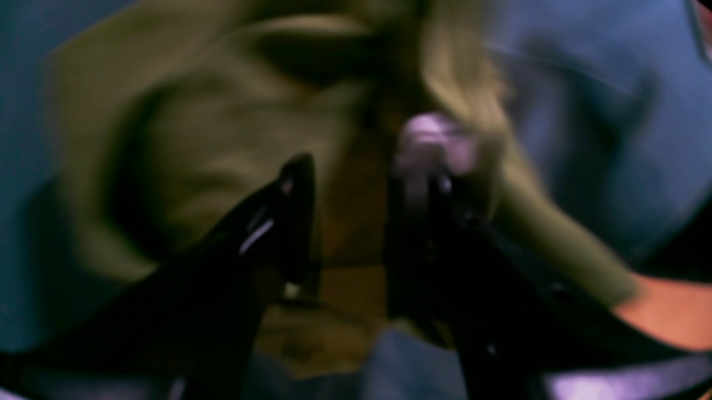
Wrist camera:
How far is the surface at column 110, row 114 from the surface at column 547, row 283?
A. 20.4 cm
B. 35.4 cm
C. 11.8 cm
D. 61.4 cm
A.
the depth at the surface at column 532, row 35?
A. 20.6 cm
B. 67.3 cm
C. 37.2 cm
A.
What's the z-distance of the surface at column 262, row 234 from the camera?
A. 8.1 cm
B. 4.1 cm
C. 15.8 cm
A.
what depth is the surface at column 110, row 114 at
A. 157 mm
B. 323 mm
A.
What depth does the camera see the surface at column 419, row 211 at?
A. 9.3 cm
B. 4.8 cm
A.
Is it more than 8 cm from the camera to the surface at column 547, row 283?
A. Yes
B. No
B.
